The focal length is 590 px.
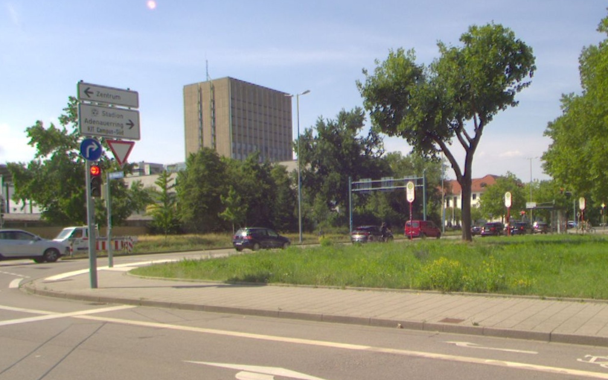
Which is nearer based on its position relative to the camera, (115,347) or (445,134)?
(115,347)

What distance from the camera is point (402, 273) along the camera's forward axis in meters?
15.2

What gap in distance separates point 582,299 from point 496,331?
304 cm

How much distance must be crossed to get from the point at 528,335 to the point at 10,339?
7669 mm

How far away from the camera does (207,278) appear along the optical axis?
1663cm

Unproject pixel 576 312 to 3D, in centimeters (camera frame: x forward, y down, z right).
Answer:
(950, 197, 461)

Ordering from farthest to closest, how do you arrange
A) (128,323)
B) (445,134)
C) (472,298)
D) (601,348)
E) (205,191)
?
(205,191) > (445,134) > (472,298) > (128,323) > (601,348)

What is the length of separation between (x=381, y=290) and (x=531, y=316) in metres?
4.28

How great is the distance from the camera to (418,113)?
27.7 m

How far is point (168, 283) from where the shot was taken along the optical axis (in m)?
16.4

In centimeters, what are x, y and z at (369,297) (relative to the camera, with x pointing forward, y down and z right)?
(1211, 214, 137)

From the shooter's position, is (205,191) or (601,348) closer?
(601,348)

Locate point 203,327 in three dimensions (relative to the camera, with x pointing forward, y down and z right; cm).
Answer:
(1008, 223, -168)

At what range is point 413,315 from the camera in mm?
9812

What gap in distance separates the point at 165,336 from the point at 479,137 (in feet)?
74.5

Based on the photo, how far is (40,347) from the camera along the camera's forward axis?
8430mm

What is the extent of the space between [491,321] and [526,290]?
8.63ft

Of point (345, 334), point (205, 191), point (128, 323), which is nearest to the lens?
point (345, 334)

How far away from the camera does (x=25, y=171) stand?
5803 cm

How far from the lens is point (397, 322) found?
9448 mm

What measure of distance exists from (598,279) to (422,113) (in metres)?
16.2

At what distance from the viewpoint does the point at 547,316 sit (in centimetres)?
920

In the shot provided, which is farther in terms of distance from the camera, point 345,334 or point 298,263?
point 298,263
